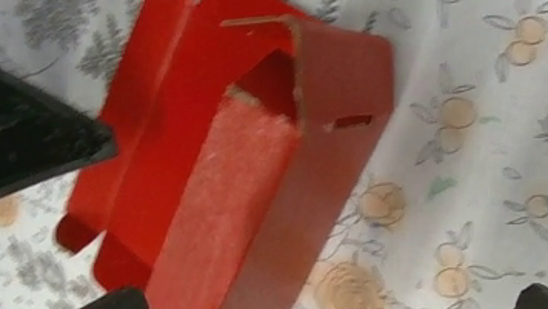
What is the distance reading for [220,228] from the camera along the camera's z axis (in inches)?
7.30

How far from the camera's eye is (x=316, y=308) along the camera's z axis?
267mm

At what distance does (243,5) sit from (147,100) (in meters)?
0.06

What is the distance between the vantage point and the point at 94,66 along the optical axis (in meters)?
0.33

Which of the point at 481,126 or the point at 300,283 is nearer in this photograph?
the point at 481,126

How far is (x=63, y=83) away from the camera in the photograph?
0.34m

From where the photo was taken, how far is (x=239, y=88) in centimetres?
18.2

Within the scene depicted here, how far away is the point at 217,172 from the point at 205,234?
0.71 inches

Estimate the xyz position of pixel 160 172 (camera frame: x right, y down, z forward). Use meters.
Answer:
(-0.050, 0.009, 0.306)

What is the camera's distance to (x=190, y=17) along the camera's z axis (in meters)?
0.30

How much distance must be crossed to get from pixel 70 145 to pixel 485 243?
16.1cm

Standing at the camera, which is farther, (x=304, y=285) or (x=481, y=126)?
(x=304, y=285)

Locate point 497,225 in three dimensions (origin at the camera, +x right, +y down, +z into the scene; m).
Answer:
(0.078, 0.025, 0.225)

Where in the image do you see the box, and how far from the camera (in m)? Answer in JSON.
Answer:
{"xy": [237, 194], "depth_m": 0.183}

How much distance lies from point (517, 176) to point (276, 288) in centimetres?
9.2

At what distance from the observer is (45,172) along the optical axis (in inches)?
10.25

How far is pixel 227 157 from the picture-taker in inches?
7.23

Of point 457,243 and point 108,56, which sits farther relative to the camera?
point 108,56
